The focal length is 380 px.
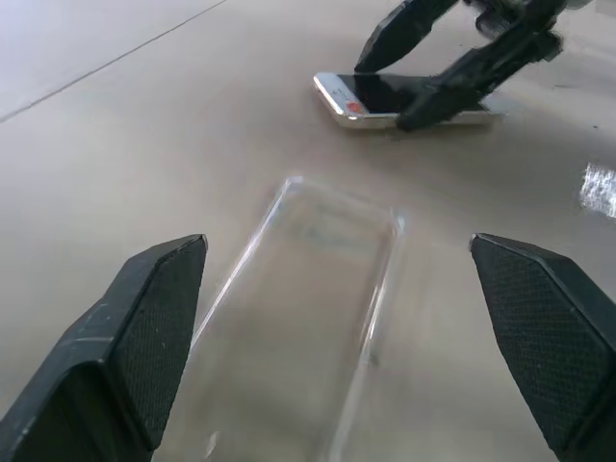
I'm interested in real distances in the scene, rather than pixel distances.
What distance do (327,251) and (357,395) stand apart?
5.8cm

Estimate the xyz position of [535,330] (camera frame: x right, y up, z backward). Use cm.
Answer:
(4.4, -1.9, -7.3)

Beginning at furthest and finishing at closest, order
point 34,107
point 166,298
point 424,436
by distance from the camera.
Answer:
point 34,107 > point 424,436 > point 166,298

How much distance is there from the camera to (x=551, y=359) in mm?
68

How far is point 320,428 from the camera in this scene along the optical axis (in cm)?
11.1

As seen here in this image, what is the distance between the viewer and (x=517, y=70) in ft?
0.66

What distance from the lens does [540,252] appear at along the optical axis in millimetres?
78

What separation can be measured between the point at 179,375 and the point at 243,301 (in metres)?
0.06

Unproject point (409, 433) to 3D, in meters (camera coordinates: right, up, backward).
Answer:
(0.031, -0.061, -0.113)

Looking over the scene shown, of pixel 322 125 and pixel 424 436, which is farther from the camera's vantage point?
pixel 322 125

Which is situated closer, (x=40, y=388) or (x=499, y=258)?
(x=40, y=388)

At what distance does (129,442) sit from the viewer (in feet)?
0.21

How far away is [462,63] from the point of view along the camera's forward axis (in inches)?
8.02

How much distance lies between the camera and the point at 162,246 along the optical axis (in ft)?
0.28

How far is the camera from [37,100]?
0.628 feet

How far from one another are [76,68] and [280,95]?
4.63 inches

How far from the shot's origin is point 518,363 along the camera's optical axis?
0.257 feet

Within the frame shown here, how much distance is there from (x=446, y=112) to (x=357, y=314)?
0.13 metres

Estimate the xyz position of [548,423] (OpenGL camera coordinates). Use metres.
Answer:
(0.044, -0.035, -0.068)

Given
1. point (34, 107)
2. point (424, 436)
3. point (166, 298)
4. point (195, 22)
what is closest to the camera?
point (166, 298)

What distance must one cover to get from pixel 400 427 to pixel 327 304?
4.7 centimetres

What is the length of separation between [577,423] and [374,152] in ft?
0.53

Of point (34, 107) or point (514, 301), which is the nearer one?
point (514, 301)
